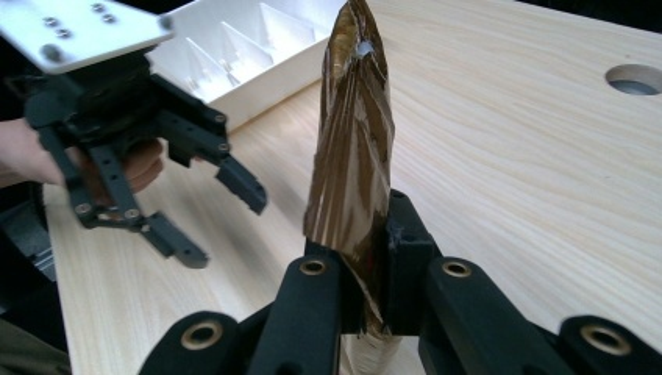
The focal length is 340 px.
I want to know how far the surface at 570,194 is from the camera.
about 25.2 cm
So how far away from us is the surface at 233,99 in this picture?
about 34.4 cm
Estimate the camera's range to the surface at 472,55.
about 38.5 cm
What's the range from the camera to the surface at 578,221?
about 23.8 cm
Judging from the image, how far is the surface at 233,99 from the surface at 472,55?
about 27.0 cm
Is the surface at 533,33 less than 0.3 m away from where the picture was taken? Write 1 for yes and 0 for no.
0
